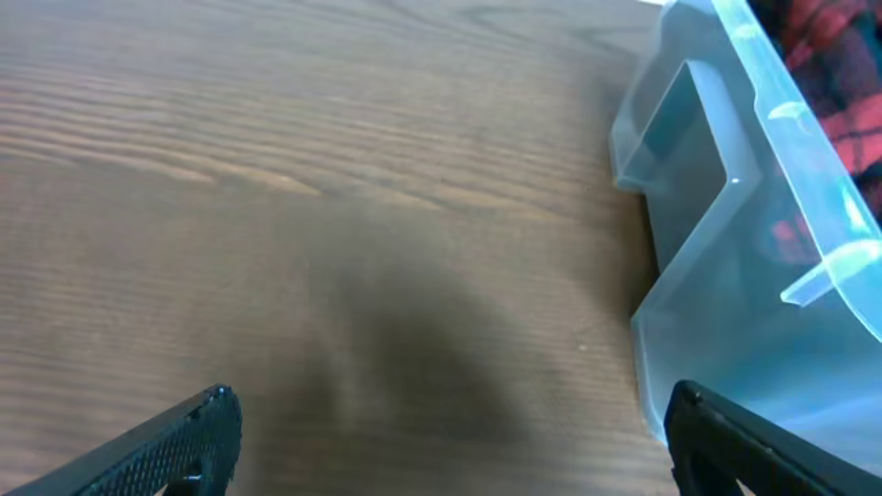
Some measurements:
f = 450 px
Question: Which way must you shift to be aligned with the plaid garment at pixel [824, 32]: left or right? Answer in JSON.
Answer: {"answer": "right"}

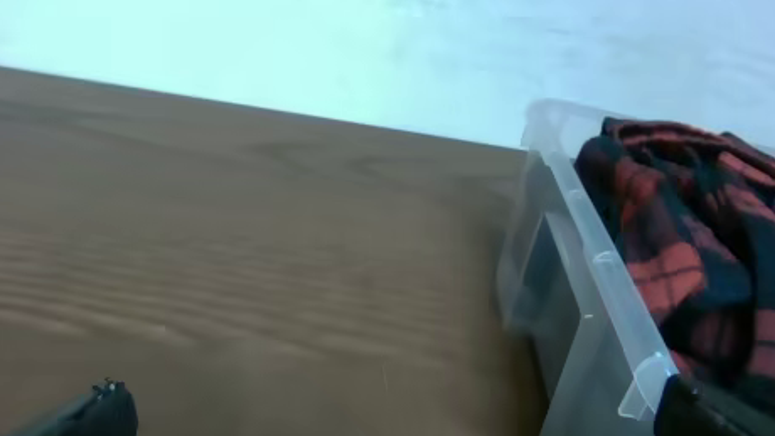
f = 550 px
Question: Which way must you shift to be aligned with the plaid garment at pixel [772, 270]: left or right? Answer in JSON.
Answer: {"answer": "right"}

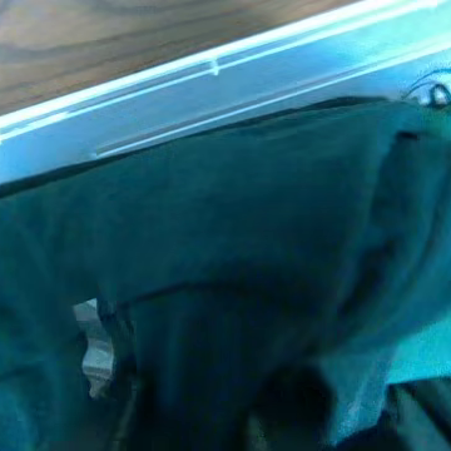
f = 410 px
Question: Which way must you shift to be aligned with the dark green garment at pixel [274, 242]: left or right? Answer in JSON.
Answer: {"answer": "right"}

